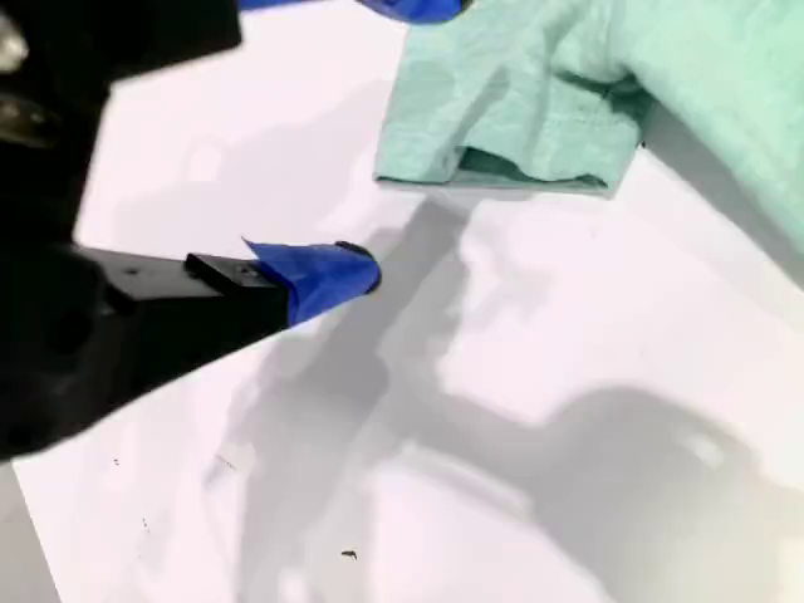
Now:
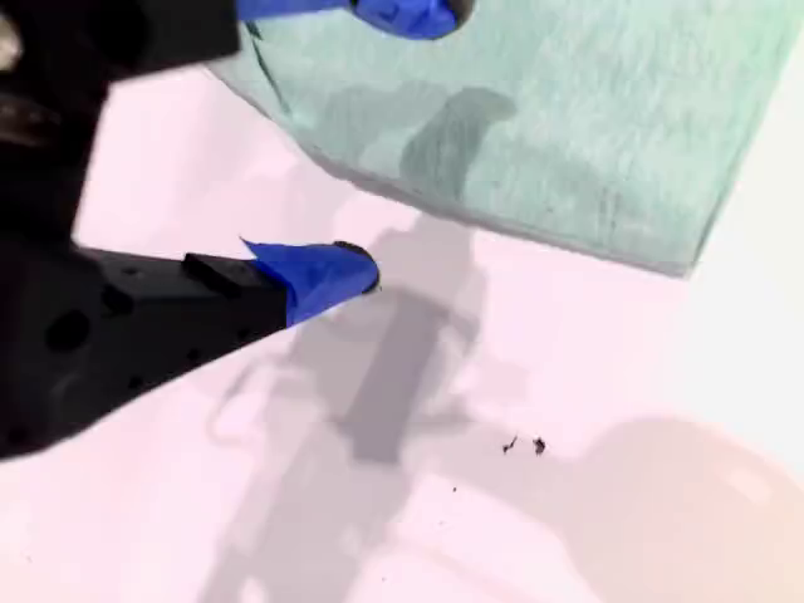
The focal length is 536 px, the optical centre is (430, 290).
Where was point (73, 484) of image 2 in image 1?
[341, 577]
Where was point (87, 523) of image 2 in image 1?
out of view
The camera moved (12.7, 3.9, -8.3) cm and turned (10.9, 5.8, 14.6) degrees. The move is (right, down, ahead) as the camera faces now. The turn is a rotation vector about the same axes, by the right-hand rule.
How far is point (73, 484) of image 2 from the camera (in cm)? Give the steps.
In image 1: (341, 577)
Lens distortion: too large to triangulate
Depth ≈ 21.7 cm
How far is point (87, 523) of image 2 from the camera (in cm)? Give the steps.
In image 1: out of view, so can't triangulate
Depth ≈ 21.0 cm
